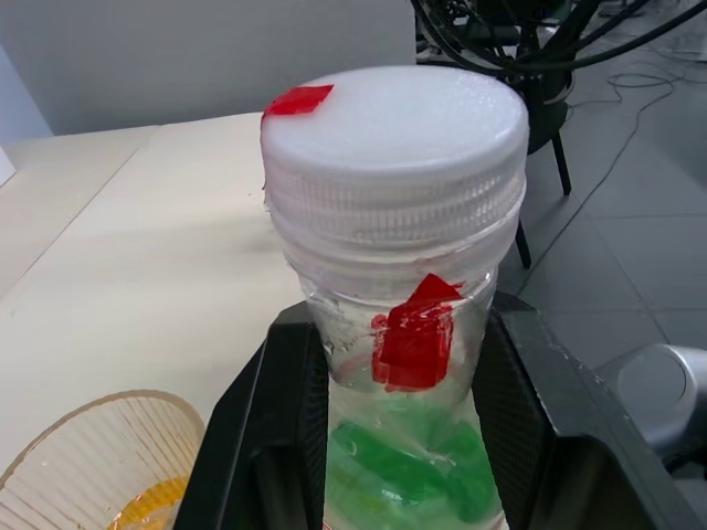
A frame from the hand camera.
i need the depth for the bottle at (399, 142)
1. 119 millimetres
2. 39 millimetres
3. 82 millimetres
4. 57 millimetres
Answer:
4
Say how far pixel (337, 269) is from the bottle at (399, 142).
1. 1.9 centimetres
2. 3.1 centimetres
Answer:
1
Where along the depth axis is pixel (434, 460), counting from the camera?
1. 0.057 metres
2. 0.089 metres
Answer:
2
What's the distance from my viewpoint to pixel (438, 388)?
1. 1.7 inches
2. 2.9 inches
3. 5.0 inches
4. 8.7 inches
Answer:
2
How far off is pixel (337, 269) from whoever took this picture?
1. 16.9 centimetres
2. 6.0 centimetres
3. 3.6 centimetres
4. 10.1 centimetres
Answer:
2
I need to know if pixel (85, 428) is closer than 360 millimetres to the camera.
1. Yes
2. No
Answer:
1
